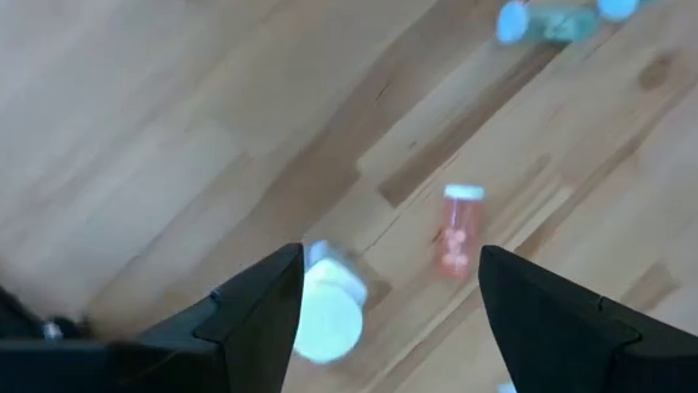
So how far away from us is the orange bottle at pixel (456, 228) in this picture, in inches? Format: JSON
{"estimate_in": 11.3}
Which is more close to camera, the white Melatonin bottle at pixel (327, 309) or the surface at (163, 276)? Format: JSON
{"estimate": "white Melatonin bottle at pixel (327, 309)"}
Not the pixel distance, the real one: how far is the white Melatonin bottle at pixel (327, 309) from the orange bottle at pixel (456, 228), in inches? Format: JSON
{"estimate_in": 5.1}
I'd like the distance from the camera to the surface at (370, 103). (Unit: inches) Format: JSON
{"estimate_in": 10.9}
How far away from the viewer does the surface at (371, 167) sit, in inches? Format: JSON
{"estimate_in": 11.0}
Which is at less depth: the surface at (332, 302) or the surface at (433, 139)? Format: JSON
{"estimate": "surface at (332, 302)"}
The surface at (395, 135) — depth, in inches? Format: JSON
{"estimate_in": 11.0}
